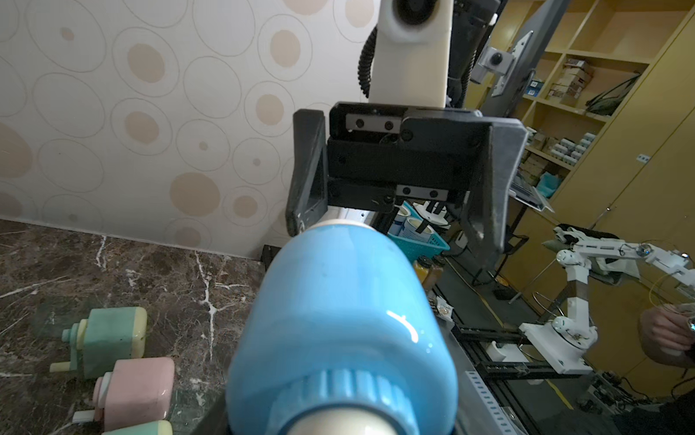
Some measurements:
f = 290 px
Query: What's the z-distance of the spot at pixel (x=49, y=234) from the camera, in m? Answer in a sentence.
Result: The distance between the lens and the spot at pixel (x=49, y=234) is 0.526 m.
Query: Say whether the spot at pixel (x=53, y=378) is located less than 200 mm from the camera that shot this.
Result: no
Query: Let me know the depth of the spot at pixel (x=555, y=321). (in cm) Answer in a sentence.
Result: The camera sees the spot at pixel (x=555, y=321) at a depth of 86.8 cm.
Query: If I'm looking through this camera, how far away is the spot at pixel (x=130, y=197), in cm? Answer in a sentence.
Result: The spot at pixel (x=130, y=197) is at a depth of 62.4 cm.
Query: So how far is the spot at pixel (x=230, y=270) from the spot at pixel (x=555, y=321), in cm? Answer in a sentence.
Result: The distance from the spot at pixel (x=230, y=270) to the spot at pixel (x=555, y=321) is 92.4 cm.
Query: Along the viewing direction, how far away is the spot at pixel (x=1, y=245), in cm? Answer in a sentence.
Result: In camera coordinates, the spot at pixel (x=1, y=245) has a depth of 47.1 cm.
